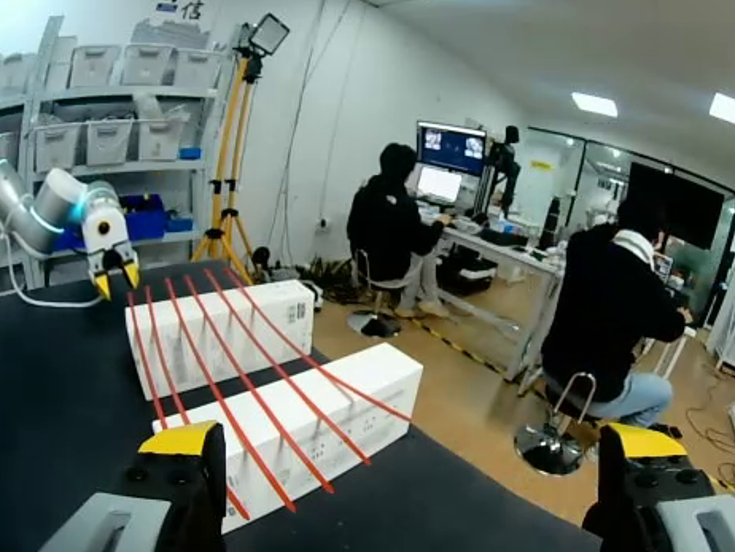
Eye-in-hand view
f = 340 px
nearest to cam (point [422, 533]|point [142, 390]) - point [422, 533]
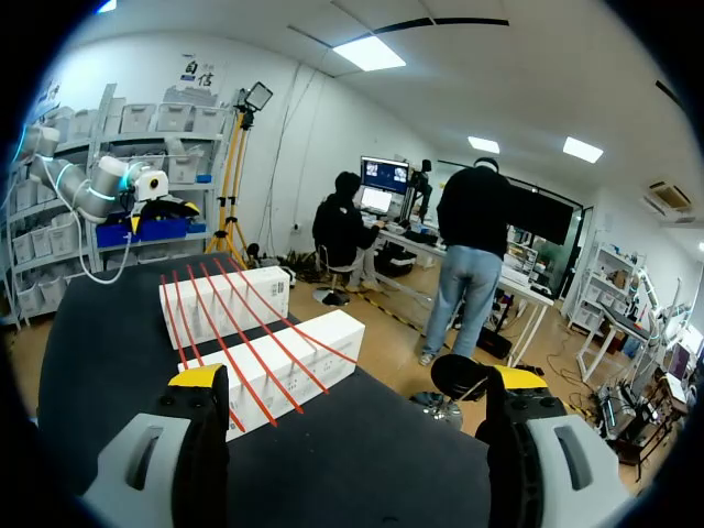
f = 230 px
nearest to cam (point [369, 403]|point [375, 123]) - point [369, 403]
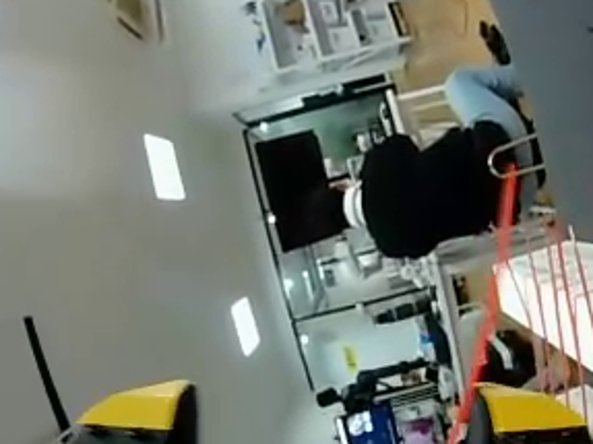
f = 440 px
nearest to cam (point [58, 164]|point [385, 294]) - point [58, 164]
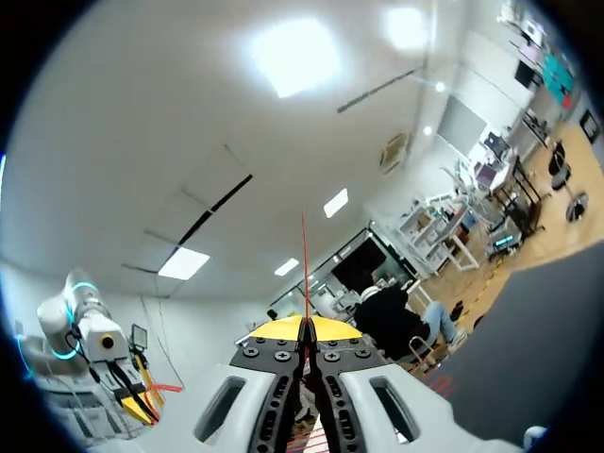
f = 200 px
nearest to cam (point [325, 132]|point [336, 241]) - point [325, 132]
